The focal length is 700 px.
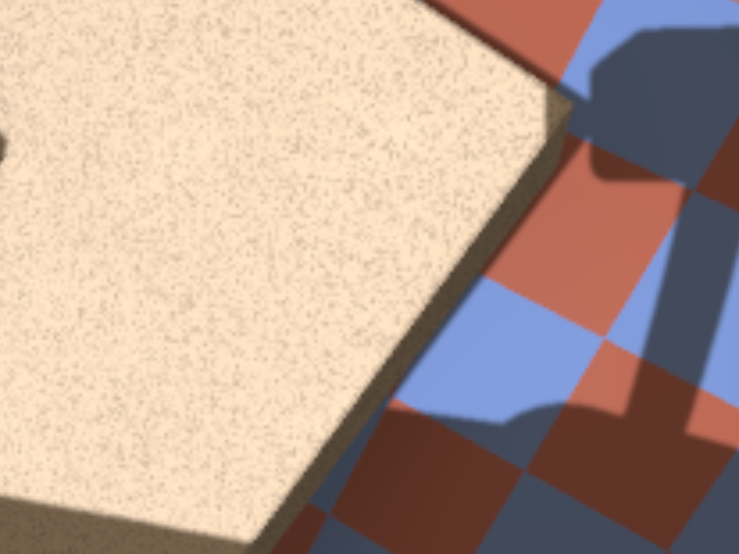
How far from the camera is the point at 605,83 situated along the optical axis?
20.3cm

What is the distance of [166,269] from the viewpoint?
0.136 metres

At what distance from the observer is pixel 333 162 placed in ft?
0.418

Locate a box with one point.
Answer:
(112,241)

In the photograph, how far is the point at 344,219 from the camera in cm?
12.7
